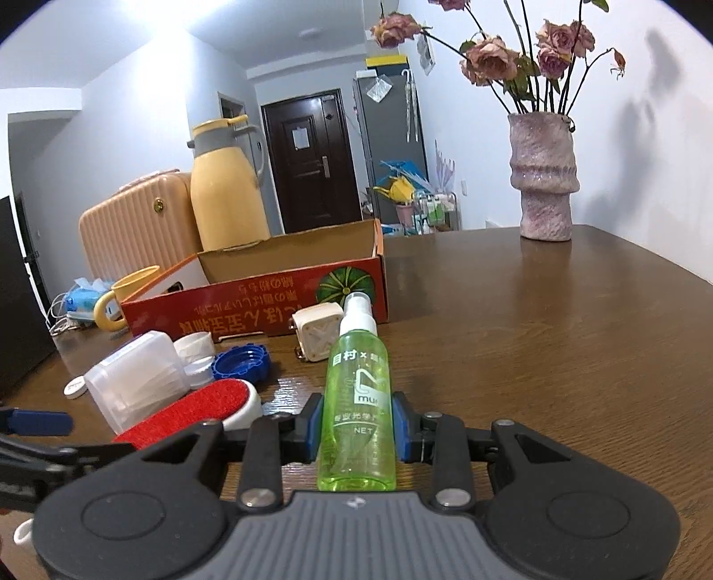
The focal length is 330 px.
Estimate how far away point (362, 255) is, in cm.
53.1
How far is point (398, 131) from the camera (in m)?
2.67
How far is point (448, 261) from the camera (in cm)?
49.5
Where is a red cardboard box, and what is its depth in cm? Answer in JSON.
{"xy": [251, 288], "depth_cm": 32.1}
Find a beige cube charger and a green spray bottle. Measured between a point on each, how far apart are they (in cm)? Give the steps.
Beige cube charger: pixel (315, 325), depth ≈ 28.1 cm
Green spray bottle: pixel (357, 453), depth ≈ 11.1 cm
Offset across the image ≈ 5.7 cm
Depth offset = 28.1 − 11.1 = 17.0 cm
Total distance = √(offset across the image² + depth offset²) = √(5.7² + 17.0²) = 17.9 cm
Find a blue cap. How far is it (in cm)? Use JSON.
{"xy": [256, 363], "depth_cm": 26.6}
